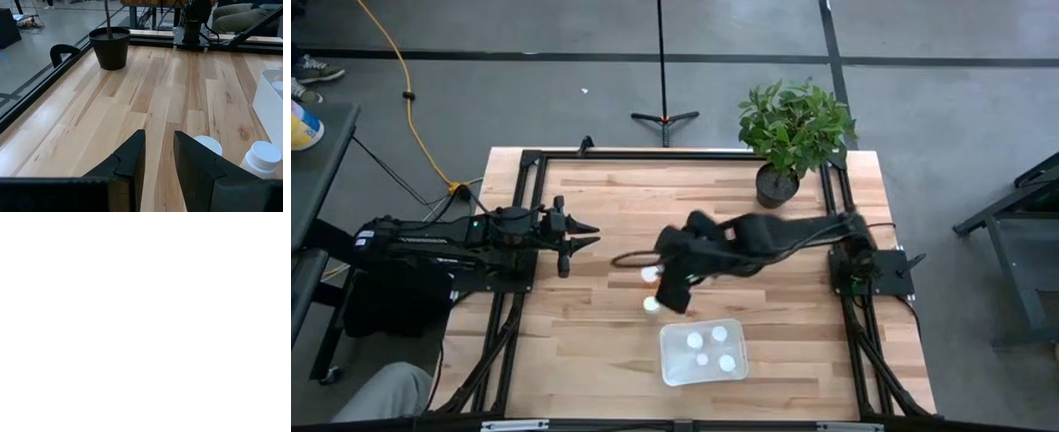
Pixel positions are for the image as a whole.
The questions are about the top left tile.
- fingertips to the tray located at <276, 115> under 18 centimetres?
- no
